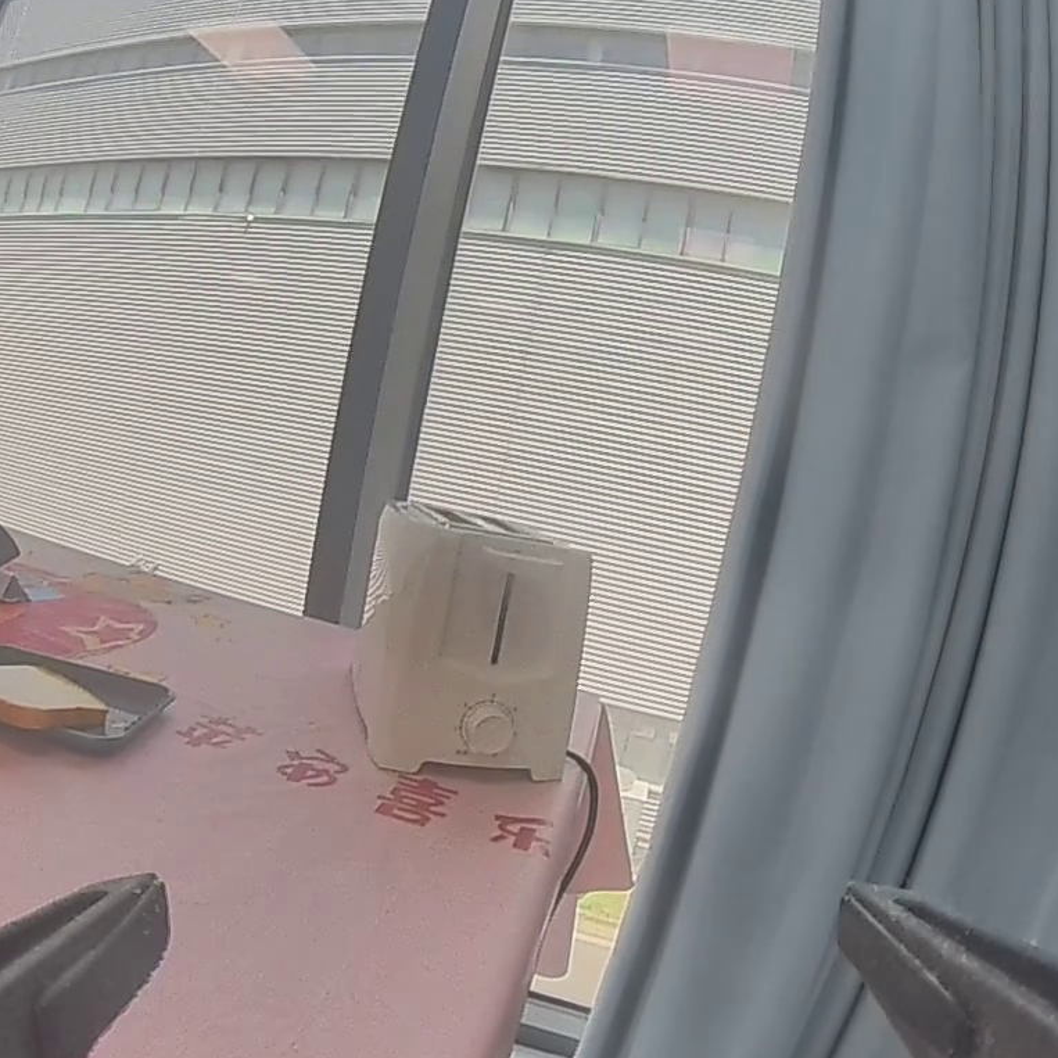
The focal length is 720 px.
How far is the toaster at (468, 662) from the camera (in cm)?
46.4
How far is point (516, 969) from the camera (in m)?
0.27
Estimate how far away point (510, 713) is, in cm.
45.5
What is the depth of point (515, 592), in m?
0.46
